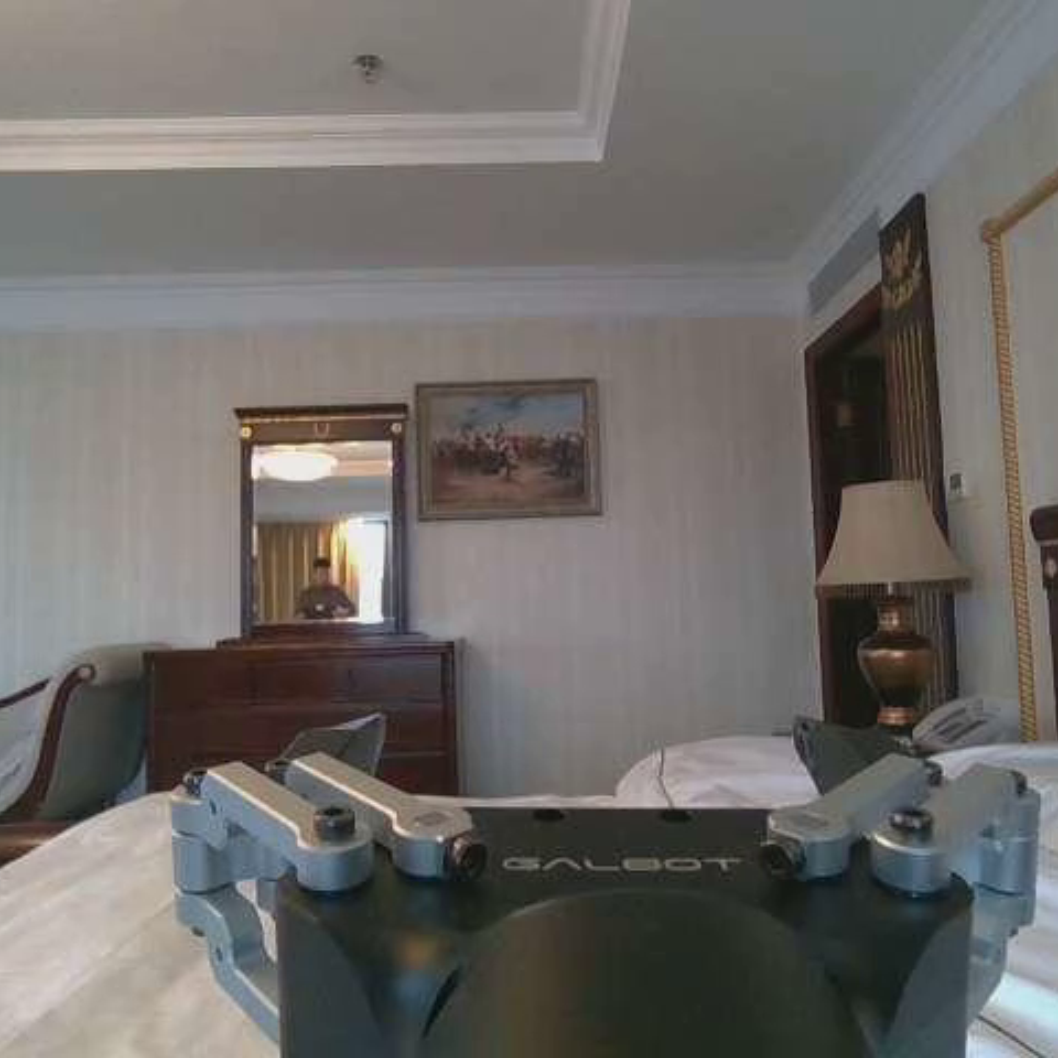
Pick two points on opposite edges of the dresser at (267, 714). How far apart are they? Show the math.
True span ≈ 112.2 cm
Endpoints: (150, 714), (455, 714)
Span in the image = 455 - 150 = 305 px
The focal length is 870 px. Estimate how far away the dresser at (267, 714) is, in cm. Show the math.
Depth = focal length · true span / span in the image = 870 · 112.2 / 305 = 320.0 cm
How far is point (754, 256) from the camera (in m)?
3.759
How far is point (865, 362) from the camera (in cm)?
361.5
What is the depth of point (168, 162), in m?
2.792
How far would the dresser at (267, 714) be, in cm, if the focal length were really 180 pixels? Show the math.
Depth = focal length · true span / span in the image = 180 · 112.2 / 305 = 66.2 cm
